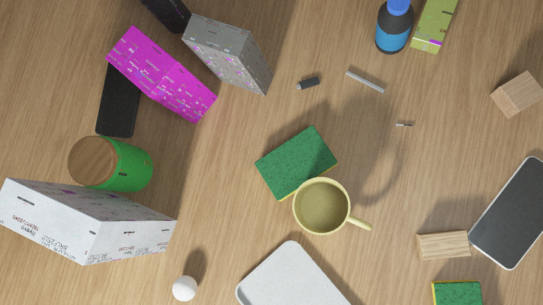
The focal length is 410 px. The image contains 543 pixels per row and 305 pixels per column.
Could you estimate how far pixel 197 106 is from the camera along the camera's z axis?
690 mm

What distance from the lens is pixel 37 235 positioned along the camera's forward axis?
50.7 centimetres

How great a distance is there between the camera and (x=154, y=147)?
73.7cm

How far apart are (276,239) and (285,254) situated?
0.028 m

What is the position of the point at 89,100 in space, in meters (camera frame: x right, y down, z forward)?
(-0.342, -0.099, 0.777)

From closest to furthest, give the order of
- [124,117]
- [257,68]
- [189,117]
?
[257,68] → [189,117] → [124,117]

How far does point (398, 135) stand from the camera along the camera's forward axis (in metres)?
0.659

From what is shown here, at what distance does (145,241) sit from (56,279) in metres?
0.241

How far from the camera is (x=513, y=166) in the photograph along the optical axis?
0.620 meters

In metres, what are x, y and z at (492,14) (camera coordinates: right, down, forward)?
(0.353, -0.220, 0.660)

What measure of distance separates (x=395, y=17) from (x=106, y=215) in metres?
0.474

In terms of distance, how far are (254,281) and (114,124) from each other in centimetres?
37.5

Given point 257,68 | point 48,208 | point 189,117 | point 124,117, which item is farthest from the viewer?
point 124,117

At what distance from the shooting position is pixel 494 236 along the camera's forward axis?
0.602 metres

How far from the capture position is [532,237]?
59.3cm

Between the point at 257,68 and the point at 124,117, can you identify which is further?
the point at 124,117

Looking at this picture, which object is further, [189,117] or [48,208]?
[189,117]

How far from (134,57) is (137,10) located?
0.858 feet

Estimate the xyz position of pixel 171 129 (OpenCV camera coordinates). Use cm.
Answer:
(-17.8, -4.0, 73.6)

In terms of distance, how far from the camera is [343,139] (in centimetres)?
67.5

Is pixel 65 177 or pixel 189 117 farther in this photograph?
pixel 65 177

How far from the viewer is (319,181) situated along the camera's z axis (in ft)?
2.043

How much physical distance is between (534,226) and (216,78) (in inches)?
21.66
